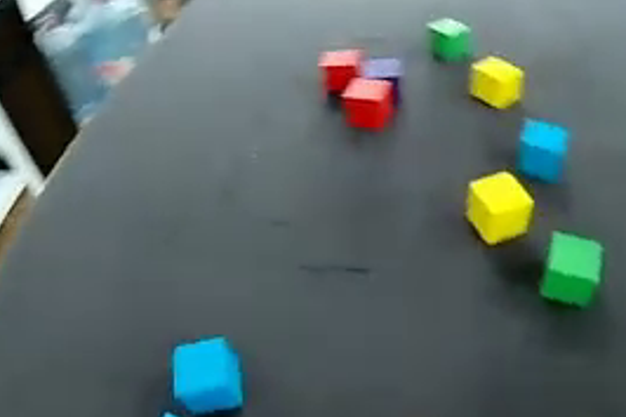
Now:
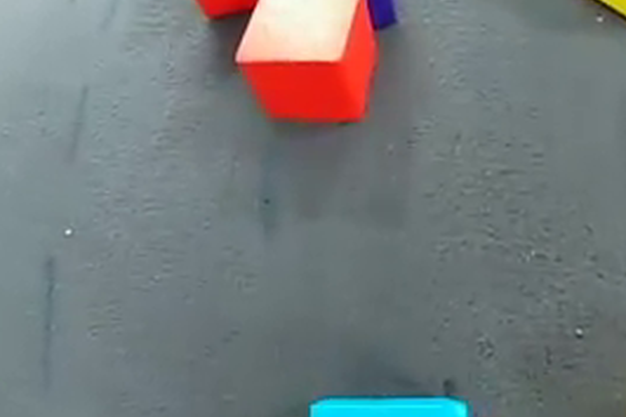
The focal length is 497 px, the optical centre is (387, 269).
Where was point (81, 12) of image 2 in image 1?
[259, 79]
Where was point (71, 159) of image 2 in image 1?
[257, 129]
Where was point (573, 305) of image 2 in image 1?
[447, 181]
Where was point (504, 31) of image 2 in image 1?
[440, 109]
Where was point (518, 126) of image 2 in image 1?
[437, 135]
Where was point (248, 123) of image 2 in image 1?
[339, 127]
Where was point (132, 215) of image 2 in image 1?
[287, 147]
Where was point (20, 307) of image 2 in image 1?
[220, 172]
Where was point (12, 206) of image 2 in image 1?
[220, 140]
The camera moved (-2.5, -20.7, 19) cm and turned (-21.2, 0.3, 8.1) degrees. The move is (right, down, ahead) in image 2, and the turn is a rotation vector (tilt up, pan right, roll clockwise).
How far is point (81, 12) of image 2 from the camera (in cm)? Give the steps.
Match in image 1: (259, 79)
Lens distortion: too large to triangulate
Depth by eye ≈ 17.9 cm
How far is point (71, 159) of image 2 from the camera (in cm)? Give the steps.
Match in image 1: (257, 129)
Lens distortion: too large to triangulate
Depth by eye ≈ 15.6 cm
